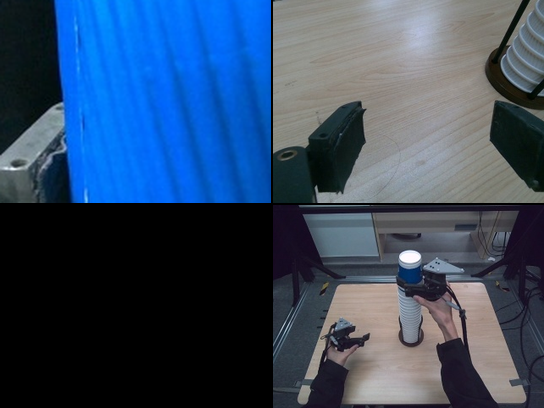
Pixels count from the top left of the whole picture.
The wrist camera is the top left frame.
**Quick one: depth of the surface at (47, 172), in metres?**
0.071 m

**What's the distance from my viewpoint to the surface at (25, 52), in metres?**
1.260 m

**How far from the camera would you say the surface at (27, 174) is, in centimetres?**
6.7 cm

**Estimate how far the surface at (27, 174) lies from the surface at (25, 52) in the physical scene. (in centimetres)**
125.2 cm

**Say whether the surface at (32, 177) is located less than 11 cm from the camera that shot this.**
yes

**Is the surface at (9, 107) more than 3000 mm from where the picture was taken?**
no

